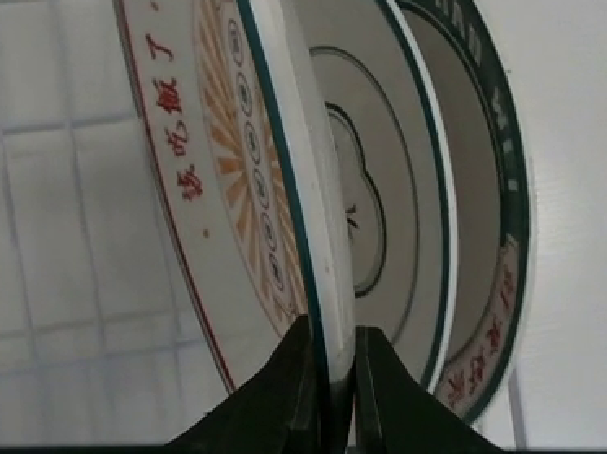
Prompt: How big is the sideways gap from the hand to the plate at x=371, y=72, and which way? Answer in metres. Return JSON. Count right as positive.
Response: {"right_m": 0.011}

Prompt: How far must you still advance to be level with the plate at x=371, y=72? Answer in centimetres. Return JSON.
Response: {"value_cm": 7.4}

